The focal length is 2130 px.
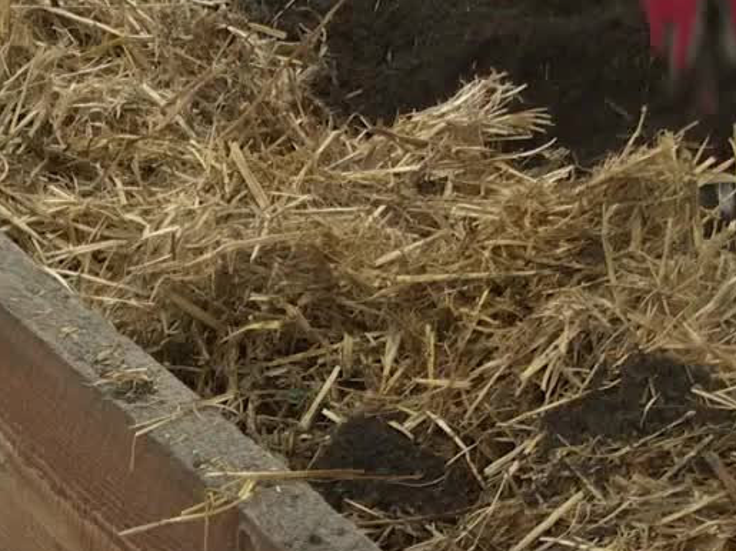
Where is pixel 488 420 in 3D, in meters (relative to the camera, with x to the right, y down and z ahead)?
(0.11, 0.14, 2.00)

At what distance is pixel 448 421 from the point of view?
6.60 feet

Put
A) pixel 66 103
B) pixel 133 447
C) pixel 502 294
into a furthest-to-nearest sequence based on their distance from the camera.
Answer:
pixel 66 103, pixel 502 294, pixel 133 447

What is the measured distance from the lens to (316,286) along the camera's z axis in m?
2.21

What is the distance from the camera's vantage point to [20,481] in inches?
79.6

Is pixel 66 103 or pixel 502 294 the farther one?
pixel 66 103

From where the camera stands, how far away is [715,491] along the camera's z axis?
180 centimetres

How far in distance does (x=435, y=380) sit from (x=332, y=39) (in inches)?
47.2

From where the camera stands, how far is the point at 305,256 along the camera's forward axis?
2.22 metres

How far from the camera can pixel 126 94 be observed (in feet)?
9.27

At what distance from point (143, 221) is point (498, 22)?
807 millimetres

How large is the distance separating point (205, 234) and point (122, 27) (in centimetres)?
88

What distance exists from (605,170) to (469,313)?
0.26 m

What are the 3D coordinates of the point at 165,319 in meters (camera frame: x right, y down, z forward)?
(-0.21, 0.04, 2.20)

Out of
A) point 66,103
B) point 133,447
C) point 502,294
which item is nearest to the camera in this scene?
point 133,447

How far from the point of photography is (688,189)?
89.9 inches

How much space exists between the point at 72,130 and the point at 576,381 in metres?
1.00

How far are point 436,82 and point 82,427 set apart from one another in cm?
118

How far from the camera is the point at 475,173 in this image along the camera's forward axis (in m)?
2.56

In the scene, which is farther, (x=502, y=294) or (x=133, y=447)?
(x=502, y=294)

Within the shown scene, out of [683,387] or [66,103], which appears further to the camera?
[66,103]

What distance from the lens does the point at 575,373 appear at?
201cm

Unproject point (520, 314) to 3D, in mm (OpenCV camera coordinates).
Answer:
(157, 40, 2180)
